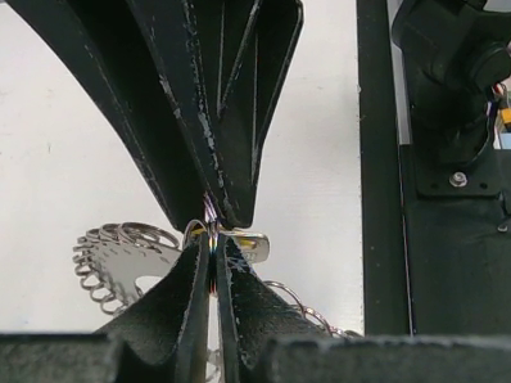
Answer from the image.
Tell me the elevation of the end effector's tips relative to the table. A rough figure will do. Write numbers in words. Twenty-eight centimetres.
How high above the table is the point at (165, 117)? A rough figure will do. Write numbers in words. Thirty centimetres.
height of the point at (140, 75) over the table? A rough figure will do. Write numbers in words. Thirty-one centimetres.
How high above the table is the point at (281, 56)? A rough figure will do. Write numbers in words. Twenty-nine centimetres.
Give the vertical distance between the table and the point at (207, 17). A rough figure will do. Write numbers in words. Thirty-two centimetres.
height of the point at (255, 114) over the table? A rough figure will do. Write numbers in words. Twenty-nine centimetres.
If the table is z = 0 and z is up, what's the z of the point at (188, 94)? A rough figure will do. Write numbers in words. Thirty-one centimetres.
